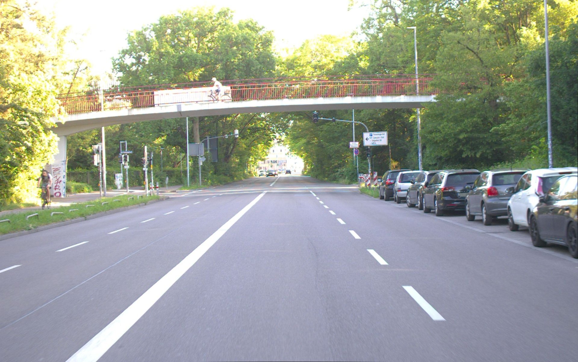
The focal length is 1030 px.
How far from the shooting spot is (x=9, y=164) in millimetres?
47780

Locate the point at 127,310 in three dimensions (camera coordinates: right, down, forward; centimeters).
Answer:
(-171, 142, 1106)

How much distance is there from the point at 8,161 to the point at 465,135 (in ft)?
77.2

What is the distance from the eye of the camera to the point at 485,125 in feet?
190

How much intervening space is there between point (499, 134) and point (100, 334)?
151ft

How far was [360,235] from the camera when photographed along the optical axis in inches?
909

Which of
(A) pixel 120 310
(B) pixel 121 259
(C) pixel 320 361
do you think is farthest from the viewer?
(B) pixel 121 259

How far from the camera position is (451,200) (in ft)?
107

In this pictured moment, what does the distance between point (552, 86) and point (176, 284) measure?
31.7m

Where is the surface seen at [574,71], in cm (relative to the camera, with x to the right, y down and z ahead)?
(1038, -380, 3727)

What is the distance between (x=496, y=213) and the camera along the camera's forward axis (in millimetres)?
26819

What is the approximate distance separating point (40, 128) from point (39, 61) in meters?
3.39

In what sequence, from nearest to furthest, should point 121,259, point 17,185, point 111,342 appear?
point 111,342
point 121,259
point 17,185

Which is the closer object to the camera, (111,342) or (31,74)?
(111,342)

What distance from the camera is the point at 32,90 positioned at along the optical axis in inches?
1971

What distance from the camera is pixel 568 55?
4251cm

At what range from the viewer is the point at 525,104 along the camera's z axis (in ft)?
165

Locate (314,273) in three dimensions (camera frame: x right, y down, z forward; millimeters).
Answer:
(394, 1378, 14861)

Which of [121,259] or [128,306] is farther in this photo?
[121,259]

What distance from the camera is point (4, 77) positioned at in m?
47.4

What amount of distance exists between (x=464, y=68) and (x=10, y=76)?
75.5ft

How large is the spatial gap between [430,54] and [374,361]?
69.9 m

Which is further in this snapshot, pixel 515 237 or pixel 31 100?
pixel 31 100
